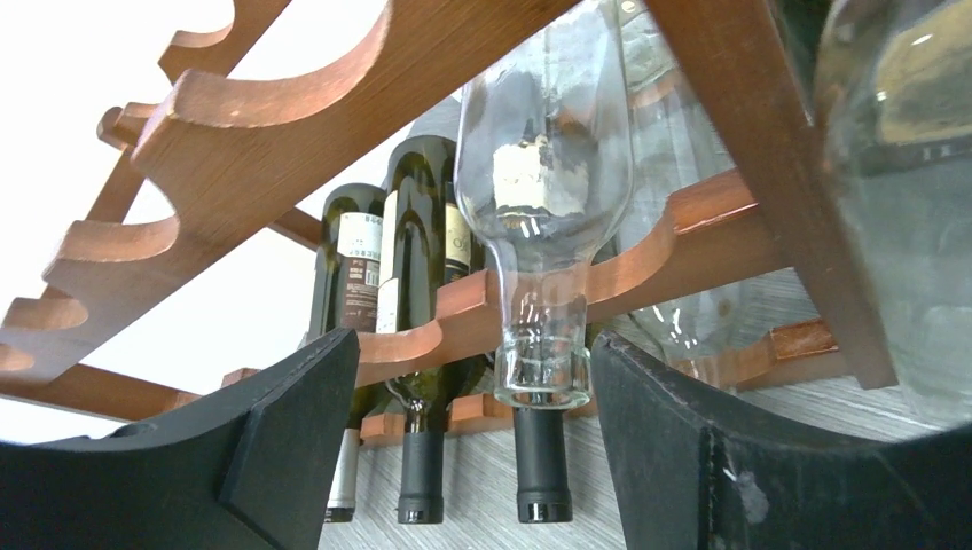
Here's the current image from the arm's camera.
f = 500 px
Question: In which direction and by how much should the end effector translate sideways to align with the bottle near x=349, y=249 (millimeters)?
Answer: left 111 mm

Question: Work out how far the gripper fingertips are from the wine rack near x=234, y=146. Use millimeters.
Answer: 81 mm

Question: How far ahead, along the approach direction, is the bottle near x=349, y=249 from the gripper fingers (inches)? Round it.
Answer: 9 in

